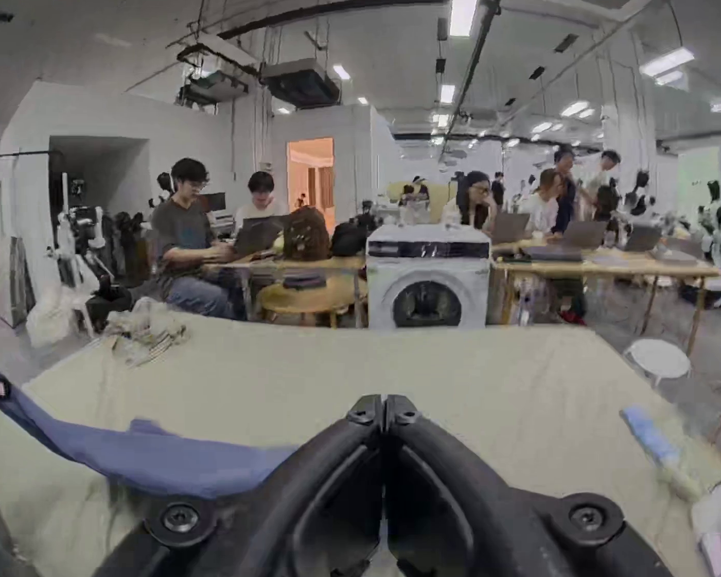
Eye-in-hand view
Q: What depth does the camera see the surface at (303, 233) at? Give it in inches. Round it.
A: 57 in.
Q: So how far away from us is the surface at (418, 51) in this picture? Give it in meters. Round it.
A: 5.74 m.
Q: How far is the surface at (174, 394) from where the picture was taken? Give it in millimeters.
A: 677 mm.
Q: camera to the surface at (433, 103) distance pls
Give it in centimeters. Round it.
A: 642 cm.
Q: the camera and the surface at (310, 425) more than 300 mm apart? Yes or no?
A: Yes.
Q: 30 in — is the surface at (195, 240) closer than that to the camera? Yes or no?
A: No.
